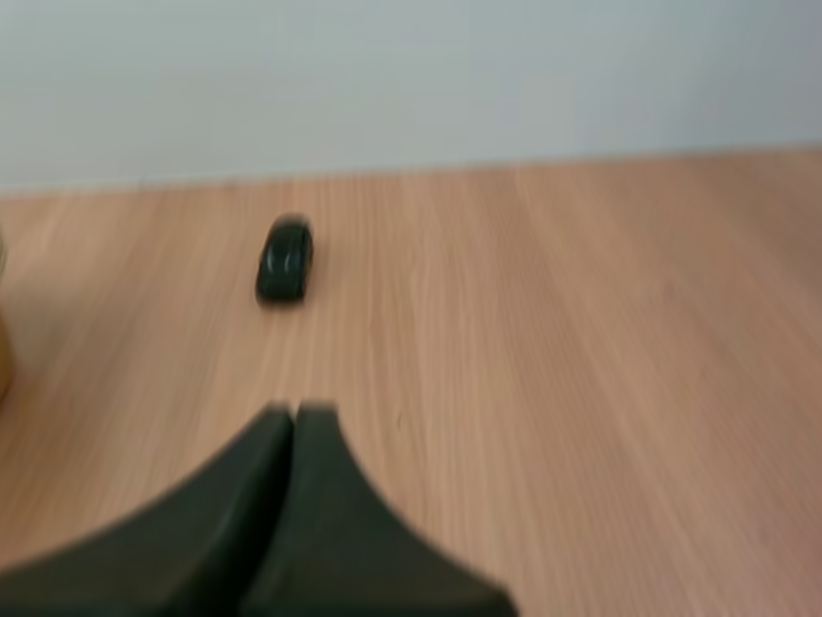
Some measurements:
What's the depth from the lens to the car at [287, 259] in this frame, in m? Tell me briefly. Around 0.365 metres.
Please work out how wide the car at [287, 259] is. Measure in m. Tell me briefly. About 0.029 metres, judging by the image.
